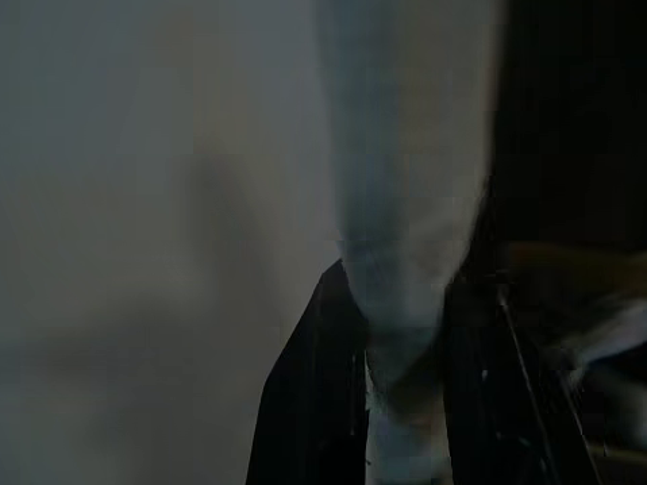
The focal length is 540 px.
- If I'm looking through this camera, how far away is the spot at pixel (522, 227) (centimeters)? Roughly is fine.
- Approximately 79 centimeters.
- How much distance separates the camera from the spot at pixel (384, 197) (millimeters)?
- Approximately 63 millimeters.
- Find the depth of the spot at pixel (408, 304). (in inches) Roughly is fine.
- 3 inches or so.
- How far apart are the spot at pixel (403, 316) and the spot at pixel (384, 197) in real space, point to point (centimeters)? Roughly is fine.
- About 2 centimeters, straight-line.
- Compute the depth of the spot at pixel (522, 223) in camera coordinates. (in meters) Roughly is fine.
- Depth: 0.78 meters.
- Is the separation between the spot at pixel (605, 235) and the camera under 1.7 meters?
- yes
